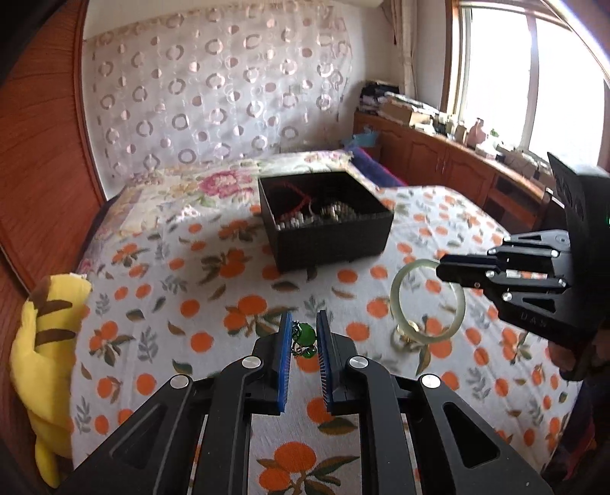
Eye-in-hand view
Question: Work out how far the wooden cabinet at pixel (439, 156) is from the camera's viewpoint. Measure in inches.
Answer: 49.7 in

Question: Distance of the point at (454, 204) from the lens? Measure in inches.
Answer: 15.2 in

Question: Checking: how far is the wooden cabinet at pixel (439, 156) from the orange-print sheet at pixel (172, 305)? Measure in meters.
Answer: 1.641 m

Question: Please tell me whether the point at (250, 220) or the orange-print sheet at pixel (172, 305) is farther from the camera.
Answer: the point at (250, 220)

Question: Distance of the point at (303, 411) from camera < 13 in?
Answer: yep

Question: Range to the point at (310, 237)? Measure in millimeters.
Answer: 218 mm

